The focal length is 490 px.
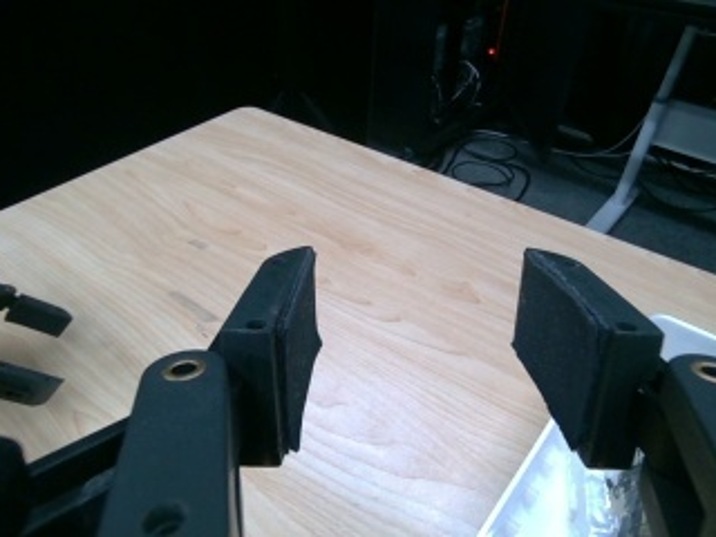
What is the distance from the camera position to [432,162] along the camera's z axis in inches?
72.35

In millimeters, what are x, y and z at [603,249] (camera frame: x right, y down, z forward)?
(253, -20, 492)

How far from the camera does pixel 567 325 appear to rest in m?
0.083

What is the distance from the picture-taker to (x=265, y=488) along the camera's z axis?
316 millimetres

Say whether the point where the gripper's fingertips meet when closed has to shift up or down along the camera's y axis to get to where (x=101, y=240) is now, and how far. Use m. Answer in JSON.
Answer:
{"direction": "up", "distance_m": 0.038}

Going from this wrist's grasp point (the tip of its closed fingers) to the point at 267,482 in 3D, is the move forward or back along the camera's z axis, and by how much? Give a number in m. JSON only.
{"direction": "forward", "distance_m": 0.207}

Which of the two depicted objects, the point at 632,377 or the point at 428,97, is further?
the point at 428,97

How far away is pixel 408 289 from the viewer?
452 mm

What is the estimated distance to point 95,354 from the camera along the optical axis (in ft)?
1.325

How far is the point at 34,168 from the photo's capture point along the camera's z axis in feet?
3.446

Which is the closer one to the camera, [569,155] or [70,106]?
[70,106]

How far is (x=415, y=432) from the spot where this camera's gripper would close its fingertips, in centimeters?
25.6

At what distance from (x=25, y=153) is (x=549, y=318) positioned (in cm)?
121.0

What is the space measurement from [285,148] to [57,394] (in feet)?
1.329

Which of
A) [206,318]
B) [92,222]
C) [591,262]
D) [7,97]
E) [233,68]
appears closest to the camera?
[206,318]

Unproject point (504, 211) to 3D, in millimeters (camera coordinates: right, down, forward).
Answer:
(166, -65, 545)

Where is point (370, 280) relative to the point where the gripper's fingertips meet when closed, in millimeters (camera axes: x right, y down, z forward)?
(-1, 3, 350)

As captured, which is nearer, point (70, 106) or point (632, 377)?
point (632, 377)

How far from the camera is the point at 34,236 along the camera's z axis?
20.68 inches

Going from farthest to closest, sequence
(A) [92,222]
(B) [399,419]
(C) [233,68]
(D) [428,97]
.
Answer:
(D) [428,97] > (C) [233,68] > (A) [92,222] > (B) [399,419]

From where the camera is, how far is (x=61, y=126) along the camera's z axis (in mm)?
1063

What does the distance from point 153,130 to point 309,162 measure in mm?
808

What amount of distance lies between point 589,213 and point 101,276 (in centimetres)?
151.5

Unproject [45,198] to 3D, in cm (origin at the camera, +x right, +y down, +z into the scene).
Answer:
(-36.5, -8.3, 57.8)

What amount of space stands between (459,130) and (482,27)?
38.3 cm

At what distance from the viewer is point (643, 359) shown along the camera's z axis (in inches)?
2.84

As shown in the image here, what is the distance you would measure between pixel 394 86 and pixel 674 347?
139.9 centimetres
